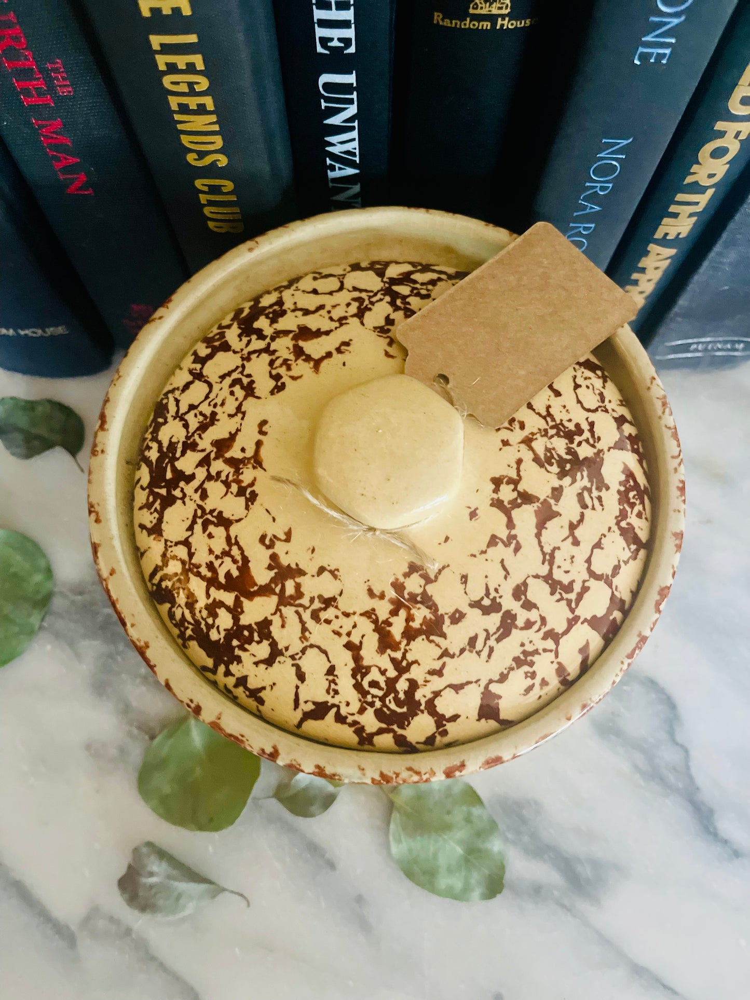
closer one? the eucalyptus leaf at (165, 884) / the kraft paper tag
The kraft paper tag
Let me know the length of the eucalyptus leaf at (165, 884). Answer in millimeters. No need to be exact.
47 mm
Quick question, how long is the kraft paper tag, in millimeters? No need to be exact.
66 mm
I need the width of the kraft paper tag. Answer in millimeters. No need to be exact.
42 mm
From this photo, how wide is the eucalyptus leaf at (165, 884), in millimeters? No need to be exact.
23 mm
